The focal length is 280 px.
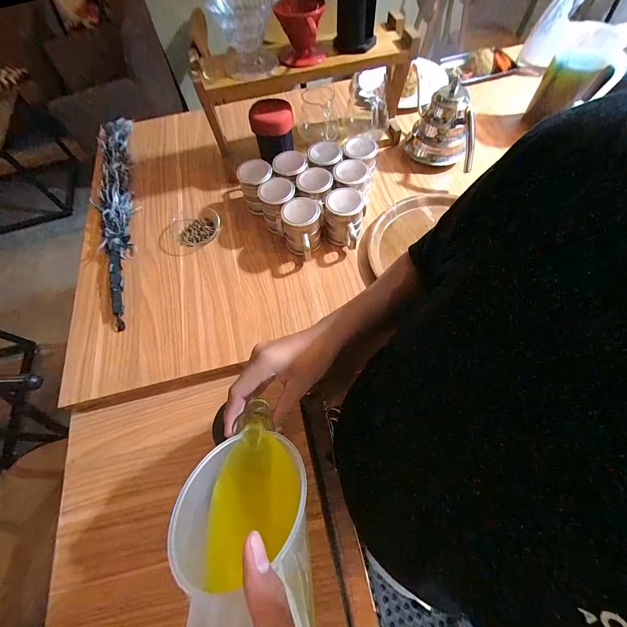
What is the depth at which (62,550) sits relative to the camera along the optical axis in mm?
418

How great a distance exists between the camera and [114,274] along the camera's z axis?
1.852 feet

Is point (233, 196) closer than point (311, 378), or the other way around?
point (311, 378)

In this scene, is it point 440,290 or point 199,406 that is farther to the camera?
point 199,406

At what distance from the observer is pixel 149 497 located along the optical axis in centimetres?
44.2

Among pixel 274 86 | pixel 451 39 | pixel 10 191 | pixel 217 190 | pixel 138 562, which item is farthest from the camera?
pixel 10 191

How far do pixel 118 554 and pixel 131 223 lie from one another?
0.61 m

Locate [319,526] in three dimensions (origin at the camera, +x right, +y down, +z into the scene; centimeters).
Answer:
(0.9, 31.2, 41.8)

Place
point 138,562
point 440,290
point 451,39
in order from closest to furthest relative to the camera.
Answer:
point 440,290
point 138,562
point 451,39

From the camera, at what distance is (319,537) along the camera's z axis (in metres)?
0.41

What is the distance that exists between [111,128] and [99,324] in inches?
23.11

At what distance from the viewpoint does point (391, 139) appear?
69.2 cm

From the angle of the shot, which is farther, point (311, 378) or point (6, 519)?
point (6, 519)

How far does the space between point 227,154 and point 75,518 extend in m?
0.74

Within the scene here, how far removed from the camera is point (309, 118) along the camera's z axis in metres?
0.74

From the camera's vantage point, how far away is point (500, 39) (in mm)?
1889

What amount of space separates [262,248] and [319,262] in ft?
0.43

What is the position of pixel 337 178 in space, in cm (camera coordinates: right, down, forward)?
(4.8, -26.7, 56.3)

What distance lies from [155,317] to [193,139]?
593 millimetres

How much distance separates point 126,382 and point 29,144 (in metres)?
2.43

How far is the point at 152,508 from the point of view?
0.44m

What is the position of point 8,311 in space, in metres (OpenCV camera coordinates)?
(-1.794, -0.014, 1.677)

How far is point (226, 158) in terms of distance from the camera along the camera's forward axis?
67.5cm
